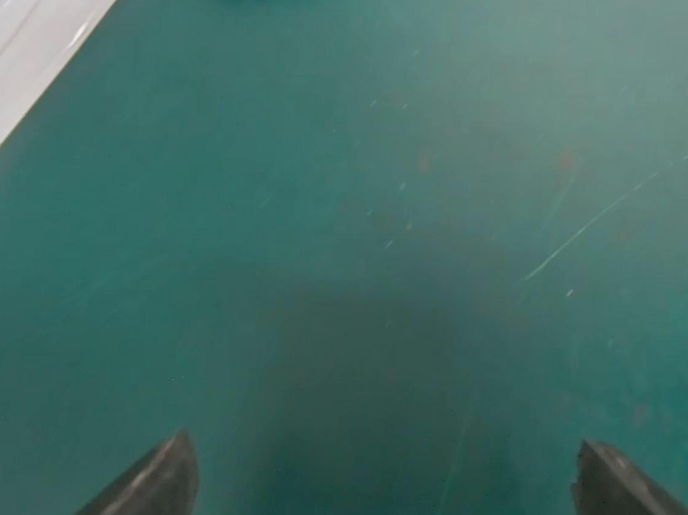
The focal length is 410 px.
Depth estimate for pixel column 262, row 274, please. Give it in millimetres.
approx. 169 mm
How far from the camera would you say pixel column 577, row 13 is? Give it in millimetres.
approx. 196 mm
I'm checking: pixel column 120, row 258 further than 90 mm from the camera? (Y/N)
Y
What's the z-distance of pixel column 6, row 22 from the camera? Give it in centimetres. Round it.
approx. 23 cm
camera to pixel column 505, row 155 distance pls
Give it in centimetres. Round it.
approx. 17 cm
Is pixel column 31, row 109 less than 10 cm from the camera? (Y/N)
N
